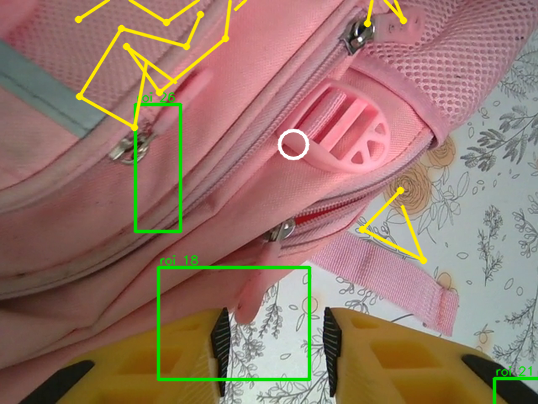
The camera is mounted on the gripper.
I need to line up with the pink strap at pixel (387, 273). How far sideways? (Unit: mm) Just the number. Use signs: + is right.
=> +65
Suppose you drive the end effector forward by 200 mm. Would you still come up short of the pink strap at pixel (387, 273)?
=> no
